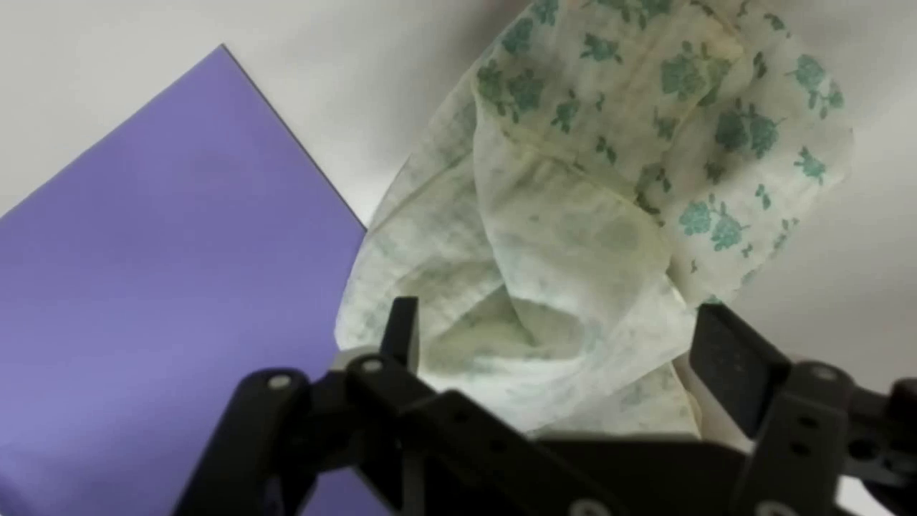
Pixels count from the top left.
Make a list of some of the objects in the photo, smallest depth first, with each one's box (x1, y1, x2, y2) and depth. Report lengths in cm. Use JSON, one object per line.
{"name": "white floral cloth", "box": [336, 0, 851, 433], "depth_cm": 18.3}
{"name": "purple folder", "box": [0, 48, 364, 516], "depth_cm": 22.9}

